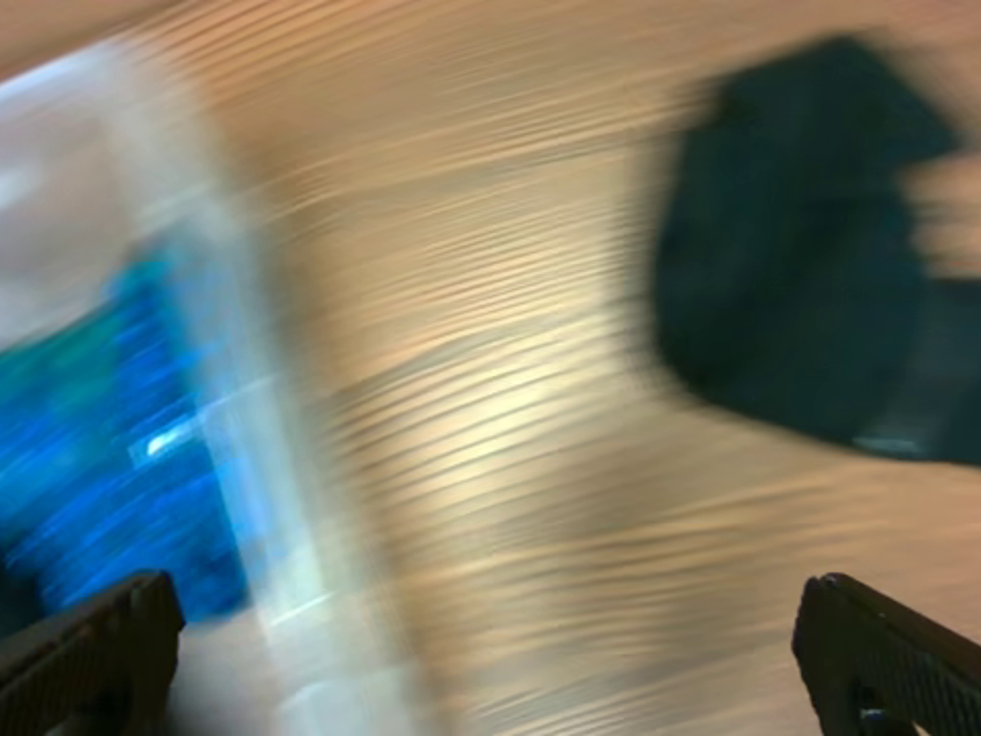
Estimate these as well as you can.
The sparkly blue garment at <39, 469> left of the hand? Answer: yes
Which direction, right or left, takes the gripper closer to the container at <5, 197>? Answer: left
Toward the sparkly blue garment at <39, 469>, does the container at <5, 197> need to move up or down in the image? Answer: down
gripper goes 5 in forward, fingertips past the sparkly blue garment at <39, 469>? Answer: no
